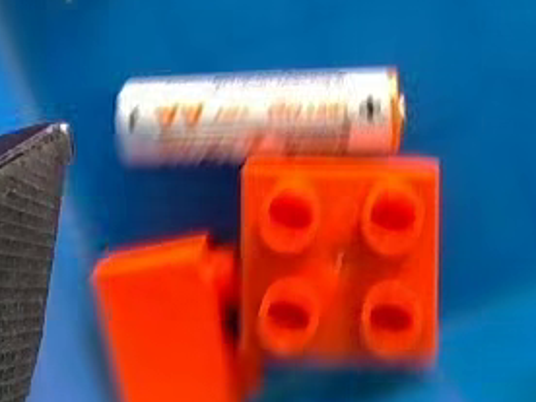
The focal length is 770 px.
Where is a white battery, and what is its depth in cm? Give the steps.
Location: (218, 117)
Endpoints: (117, 123), (404, 110)
Size in pixels = sqrt((404 - 117)**2 + (123 - 110)**2) = 287 px
Actual size ~ 4.7 cm
Distance from the camera = focal length * actual size / size in pixels = 770 * 4.7 / 287 = 12.6 cm
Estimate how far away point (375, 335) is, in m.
0.117
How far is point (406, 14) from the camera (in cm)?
14.0
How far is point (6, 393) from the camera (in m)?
0.076
